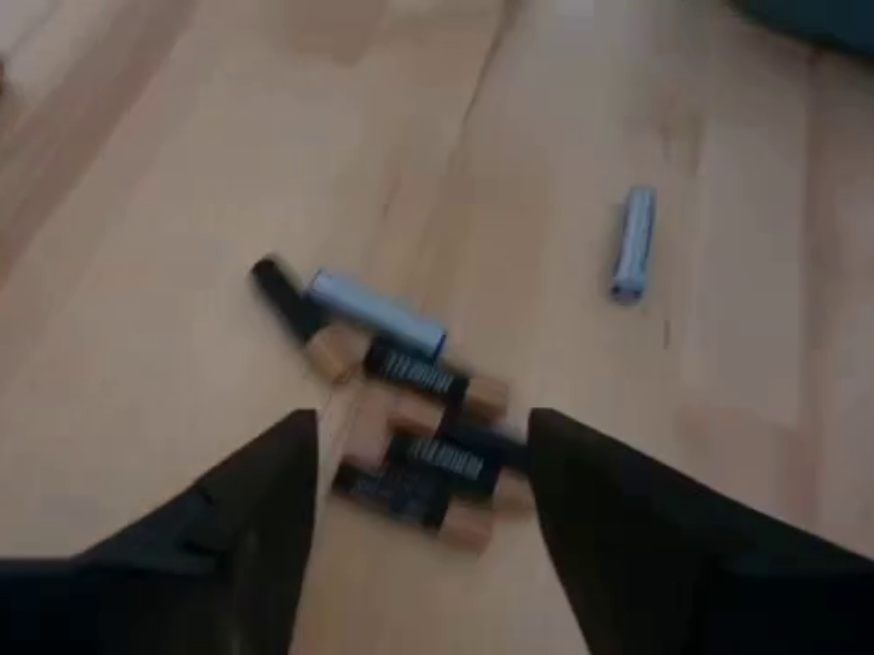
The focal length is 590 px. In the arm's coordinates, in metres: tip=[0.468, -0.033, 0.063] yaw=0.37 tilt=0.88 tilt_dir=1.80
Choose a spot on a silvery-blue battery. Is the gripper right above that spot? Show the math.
Silvery-blue battery: pixel (337, 292)
Going straight down, the gripper lands at: (375, 497)
Gap right in the picture ≈ -0.011 m
Gap up in the picture ≈ 0.058 m
Picture right, in the arm's axes = (cos(yaw), sin(yaw)) = (cos(0.37), sin(0.37)) = (0.932, 0.362)
Picture up, in the arm's axes = (-sin(yaw), cos(yaw)) = (-0.362, 0.932)
Move = gap right · picture right + gap up · picture up = -0.011 · (0.932, 0.362) + 0.058 · (-0.362, 0.932) = (-0.031, 0.050) m
Goal = tip + move = (0.468, -0.033) + (-0.031, 0.050) = (0.437, 0.017) m
Length of the move = √((-0.031)² + 0.050²) = 0.059 m
Lined up (within 0.02 m)? 0.059 ≥ 0.02, so no
